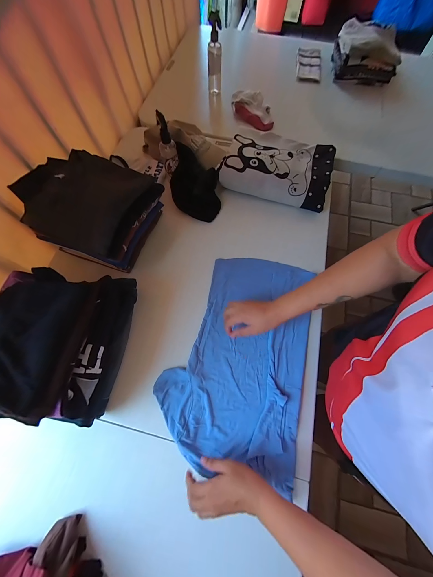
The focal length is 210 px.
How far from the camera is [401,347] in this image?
21.8 centimetres

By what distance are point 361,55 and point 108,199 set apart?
1.075 metres

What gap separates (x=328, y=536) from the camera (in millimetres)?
282

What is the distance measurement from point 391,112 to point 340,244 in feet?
2.236

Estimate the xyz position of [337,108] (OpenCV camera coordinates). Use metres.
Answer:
(0.559, -0.836, 0.975)

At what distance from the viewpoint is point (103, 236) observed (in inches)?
17.84

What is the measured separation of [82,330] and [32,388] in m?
0.112

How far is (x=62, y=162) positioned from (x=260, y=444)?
0.782 m

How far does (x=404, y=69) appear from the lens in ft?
2.732

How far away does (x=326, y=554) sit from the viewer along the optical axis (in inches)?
10.51

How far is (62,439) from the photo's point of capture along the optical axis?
55.9 centimetres

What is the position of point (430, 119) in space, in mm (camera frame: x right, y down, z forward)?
(1076, -853, 1060)

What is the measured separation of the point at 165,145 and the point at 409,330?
648 millimetres

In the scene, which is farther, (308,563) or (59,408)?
(59,408)

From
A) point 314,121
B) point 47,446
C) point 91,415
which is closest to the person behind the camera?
point 91,415

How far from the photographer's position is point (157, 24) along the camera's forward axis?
2.806 ft

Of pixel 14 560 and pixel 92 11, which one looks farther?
pixel 92 11

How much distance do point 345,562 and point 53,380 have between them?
0.467 m

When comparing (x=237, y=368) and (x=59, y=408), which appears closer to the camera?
(x=59, y=408)

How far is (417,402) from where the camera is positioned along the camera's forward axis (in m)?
0.188

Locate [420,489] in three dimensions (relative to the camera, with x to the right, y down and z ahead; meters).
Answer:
(0.174, 0.172, 0.180)

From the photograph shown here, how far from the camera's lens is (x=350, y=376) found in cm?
31.7

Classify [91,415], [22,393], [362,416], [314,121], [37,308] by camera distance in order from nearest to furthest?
[362,416]
[22,393]
[37,308]
[91,415]
[314,121]
